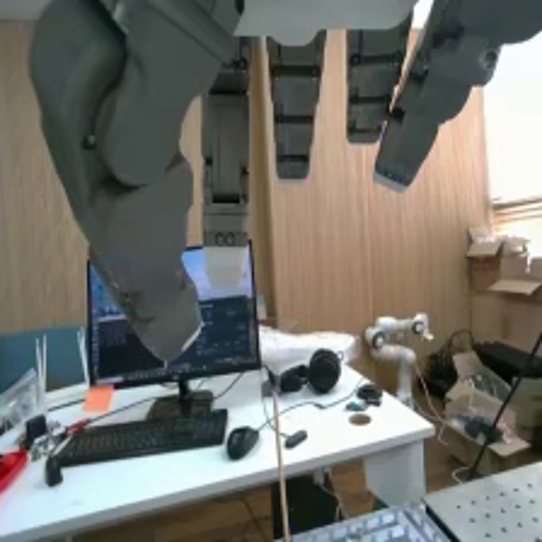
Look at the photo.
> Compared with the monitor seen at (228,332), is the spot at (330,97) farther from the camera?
yes
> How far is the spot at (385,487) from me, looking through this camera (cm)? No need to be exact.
83 cm
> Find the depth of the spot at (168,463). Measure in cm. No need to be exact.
80 cm
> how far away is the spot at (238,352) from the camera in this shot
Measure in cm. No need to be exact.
108 cm
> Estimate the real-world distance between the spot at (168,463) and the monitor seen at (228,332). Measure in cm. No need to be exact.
36 cm
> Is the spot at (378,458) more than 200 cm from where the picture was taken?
no
